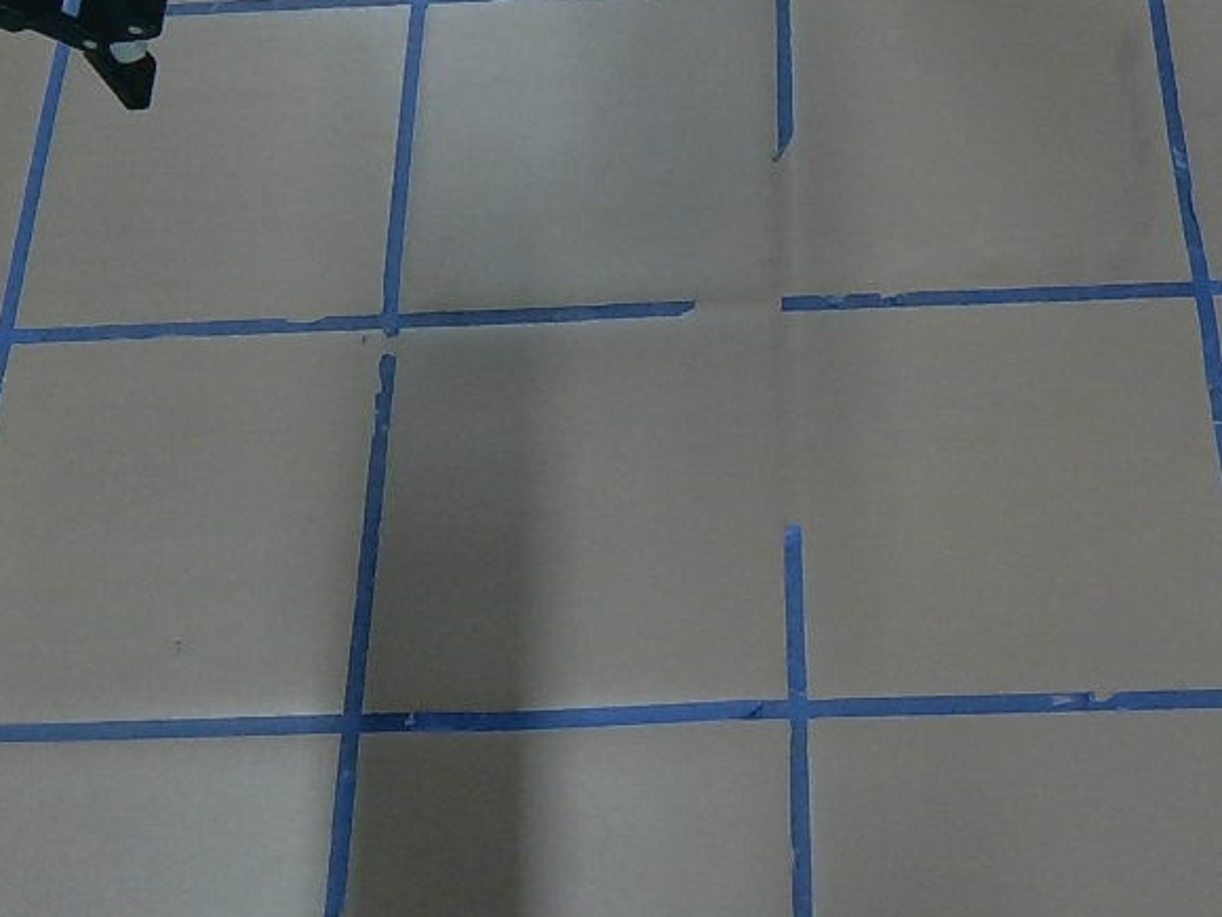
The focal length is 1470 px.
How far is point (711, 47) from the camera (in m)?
0.96
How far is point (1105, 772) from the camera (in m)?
0.77
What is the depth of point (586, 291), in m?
0.90
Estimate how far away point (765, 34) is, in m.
0.96
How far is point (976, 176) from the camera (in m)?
0.91
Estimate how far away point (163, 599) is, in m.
0.83
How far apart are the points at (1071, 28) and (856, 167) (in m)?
0.17
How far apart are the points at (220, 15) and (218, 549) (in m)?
0.38
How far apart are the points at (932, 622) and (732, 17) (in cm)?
41.8
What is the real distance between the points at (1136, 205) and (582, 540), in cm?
39.0
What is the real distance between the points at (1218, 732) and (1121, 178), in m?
0.34
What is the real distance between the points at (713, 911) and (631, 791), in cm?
7.3
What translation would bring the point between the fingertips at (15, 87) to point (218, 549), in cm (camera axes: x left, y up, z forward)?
3.8, -21.2, 30.4
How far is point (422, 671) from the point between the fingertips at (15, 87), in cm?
39.6
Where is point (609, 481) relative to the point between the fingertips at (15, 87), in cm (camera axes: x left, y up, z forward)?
-18.4, -17.5, 30.9
